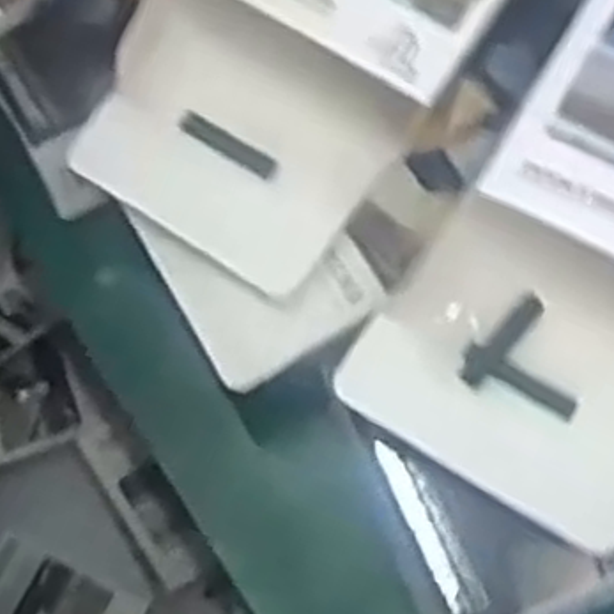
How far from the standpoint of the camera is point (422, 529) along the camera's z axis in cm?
52.1

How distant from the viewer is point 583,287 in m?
0.52

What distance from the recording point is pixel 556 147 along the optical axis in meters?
0.48

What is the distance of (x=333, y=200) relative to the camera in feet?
1.78

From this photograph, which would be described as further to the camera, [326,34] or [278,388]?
[278,388]

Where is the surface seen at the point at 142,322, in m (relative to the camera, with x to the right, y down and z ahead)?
(-0.086, 0.008, 0.641)

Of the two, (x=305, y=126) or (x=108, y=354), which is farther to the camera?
(x=108, y=354)

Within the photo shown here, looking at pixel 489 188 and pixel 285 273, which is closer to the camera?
pixel 489 188

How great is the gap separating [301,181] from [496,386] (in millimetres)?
126

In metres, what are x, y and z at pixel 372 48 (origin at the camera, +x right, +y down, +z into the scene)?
(0.027, -0.108, 0.505)

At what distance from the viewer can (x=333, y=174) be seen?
54.0 centimetres

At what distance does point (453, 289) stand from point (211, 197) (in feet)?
0.39

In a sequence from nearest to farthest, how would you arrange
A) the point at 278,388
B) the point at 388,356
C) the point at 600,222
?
the point at 600,222, the point at 388,356, the point at 278,388

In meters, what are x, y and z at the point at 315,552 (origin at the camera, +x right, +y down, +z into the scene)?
(0.004, 0.123, 0.629)

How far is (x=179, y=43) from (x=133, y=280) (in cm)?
14.3

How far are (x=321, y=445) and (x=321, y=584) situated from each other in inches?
2.88

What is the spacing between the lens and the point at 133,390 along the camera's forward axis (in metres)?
0.65

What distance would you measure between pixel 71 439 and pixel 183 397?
666 millimetres

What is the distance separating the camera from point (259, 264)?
1.801ft

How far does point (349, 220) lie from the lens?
1.842ft

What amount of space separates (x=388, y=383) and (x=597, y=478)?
92 mm

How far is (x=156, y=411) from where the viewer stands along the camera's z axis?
645 millimetres

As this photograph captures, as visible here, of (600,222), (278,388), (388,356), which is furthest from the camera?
(278,388)
